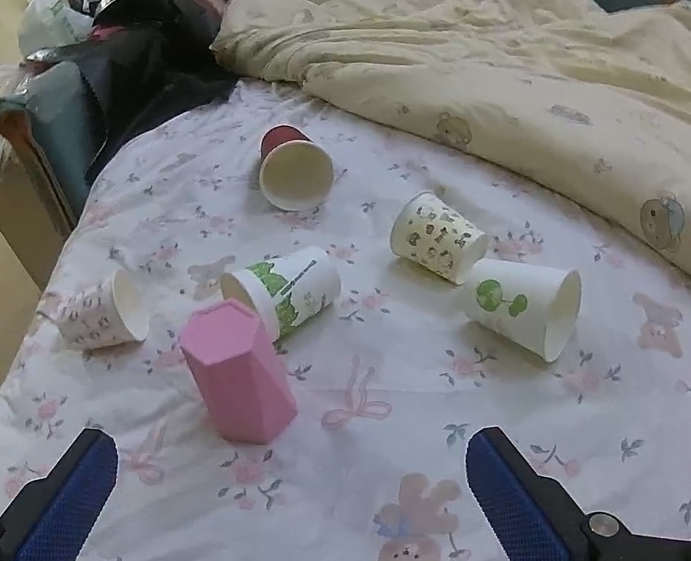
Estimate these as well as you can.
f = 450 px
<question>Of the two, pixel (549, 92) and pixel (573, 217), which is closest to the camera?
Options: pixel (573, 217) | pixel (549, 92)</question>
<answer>pixel (573, 217)</answer>
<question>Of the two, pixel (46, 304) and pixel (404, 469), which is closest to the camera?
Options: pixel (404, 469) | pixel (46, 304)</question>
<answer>pixel (404, 469)</answer>
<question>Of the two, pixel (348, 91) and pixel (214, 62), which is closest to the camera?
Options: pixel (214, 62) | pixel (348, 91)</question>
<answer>pixel (348, 91)</answer>
